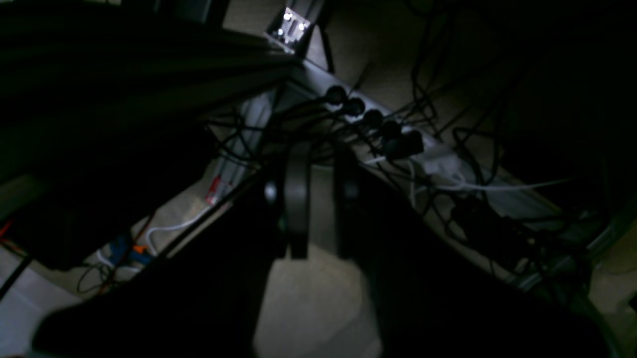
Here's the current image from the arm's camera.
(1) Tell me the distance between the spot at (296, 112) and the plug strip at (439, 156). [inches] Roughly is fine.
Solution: roughly 12 inches
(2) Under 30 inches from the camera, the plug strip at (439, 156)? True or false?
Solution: true
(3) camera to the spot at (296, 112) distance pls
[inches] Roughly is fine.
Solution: Looks like 23 inches.
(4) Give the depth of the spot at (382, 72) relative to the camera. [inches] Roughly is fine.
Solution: It's about 21 inches away.
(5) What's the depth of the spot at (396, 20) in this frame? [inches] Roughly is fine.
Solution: Looks like 20 inches.
